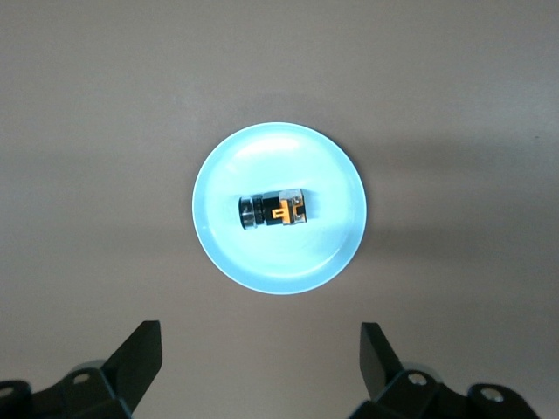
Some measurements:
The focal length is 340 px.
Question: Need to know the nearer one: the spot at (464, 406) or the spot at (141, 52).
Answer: the spot at (464, 406)

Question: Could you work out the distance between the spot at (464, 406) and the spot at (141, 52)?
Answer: 40.0 centimetres

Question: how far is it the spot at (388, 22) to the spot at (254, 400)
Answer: 45.8 centimetres

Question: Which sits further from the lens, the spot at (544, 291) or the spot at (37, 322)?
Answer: the spot at (37, 322)

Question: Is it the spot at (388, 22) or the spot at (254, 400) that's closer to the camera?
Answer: the spot at (388, 22)

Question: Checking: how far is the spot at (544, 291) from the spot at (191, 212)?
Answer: 39.2 centimetres

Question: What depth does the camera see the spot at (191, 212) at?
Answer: 38.9 centimetres

